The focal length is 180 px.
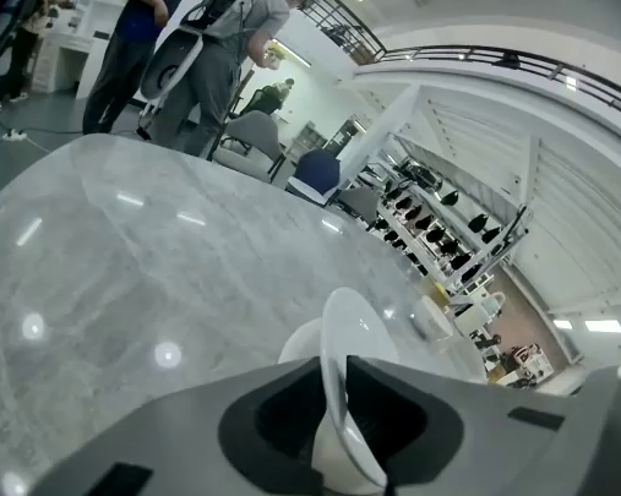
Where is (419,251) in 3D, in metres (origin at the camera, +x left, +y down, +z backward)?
(-0.933, 0.018, -1.417)

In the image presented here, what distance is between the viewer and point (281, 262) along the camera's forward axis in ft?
0.74

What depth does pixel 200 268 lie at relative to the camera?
152 mm

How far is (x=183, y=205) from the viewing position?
0.20 metres

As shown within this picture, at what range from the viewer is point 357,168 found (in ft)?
8.01

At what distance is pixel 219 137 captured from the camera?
1.18 metres

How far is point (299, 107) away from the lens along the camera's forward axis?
4.40 meters

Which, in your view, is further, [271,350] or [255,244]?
[255,244]

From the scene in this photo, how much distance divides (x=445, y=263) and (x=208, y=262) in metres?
2.20

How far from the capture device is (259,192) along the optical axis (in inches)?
13.37

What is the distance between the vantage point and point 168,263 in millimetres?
135

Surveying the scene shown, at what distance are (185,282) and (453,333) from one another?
70.9 cm

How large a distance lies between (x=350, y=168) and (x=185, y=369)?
270.4 centimetres

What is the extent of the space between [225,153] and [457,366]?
5.394ft

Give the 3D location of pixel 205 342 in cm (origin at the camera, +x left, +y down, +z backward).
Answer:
(7.4, 6.2, -10.9)

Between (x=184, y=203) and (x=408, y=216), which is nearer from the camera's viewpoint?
(x=184, y=203)

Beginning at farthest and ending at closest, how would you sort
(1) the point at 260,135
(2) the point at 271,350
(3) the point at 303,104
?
(3) the point at 303,104 > (1) the point at 260,135 > (2) the point at 271,350

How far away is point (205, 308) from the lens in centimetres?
12.8

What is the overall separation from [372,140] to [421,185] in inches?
40.60

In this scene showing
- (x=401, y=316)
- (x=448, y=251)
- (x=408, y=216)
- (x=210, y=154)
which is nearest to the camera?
(x=401, y=316)

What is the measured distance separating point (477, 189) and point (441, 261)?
2.790 ft

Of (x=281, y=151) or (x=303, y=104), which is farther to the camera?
(x=303, y=104)

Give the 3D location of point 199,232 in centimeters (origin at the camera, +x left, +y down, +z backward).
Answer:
(11.6, -1.8, -18.2)
